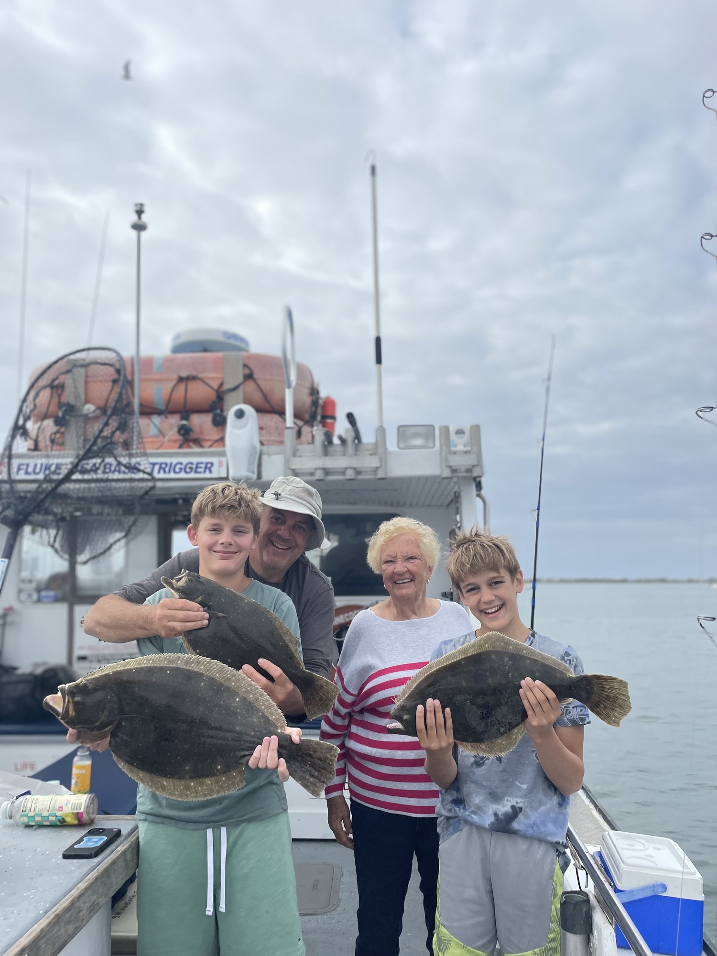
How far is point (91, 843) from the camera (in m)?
2.168
